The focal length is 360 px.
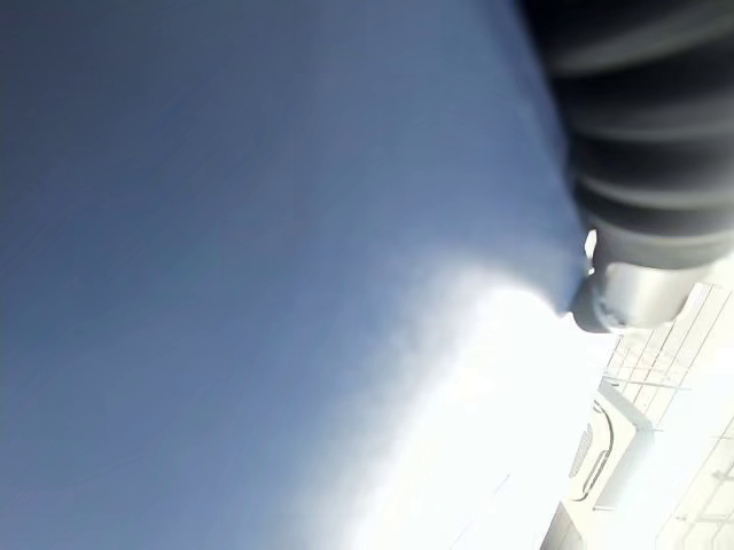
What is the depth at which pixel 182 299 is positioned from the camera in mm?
36

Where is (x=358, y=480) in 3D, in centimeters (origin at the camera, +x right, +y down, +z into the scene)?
(-0.3, 3.5, 6.8)

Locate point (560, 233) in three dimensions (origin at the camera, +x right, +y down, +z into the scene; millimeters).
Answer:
(36, -12, 71)

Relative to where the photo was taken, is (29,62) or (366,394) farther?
(366,394)

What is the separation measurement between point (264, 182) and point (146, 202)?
0.011 meters

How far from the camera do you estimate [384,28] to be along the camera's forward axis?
0.039 m

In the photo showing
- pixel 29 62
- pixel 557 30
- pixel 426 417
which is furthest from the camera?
pixel 426 417

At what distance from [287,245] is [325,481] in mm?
44

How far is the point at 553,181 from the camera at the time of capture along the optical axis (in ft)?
0.212

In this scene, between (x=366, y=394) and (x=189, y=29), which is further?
(x=366, y=394)

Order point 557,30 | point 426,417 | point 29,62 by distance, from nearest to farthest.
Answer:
point 29,62 → point 557,30 → point 426,417

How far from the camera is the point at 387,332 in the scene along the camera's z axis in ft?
0.198

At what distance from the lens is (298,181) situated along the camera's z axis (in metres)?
0.039

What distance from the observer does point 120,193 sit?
3.1 cm

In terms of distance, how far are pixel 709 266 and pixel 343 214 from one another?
69 millimetres

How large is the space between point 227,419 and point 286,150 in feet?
0.116

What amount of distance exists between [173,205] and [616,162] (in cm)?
6.3

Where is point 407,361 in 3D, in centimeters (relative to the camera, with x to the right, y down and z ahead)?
(0.6, 1.2, 6.4)

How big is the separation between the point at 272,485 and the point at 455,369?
3.6cm

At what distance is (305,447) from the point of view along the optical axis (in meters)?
0.058

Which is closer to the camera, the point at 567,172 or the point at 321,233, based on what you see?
the point at 321,233

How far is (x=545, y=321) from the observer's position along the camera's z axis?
7.9cm

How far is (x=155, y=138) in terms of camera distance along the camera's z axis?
0.031 meters
